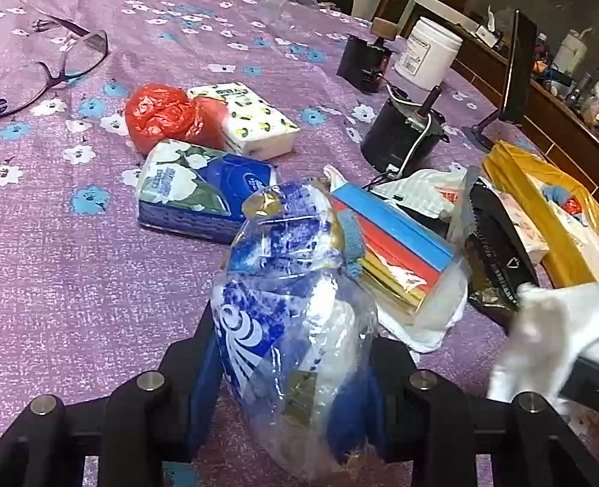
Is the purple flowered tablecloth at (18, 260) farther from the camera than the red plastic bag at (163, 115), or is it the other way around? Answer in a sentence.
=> The red plastic bag is deeper.
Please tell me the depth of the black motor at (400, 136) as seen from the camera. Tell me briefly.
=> Close to 28.3cm.
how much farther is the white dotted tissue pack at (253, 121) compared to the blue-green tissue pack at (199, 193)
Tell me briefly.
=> Roughly 6.4cm.
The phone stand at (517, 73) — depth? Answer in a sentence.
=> It's about 40.2cm away.
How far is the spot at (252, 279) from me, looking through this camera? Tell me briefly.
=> Roughly 9.3cm from the viewpoint.
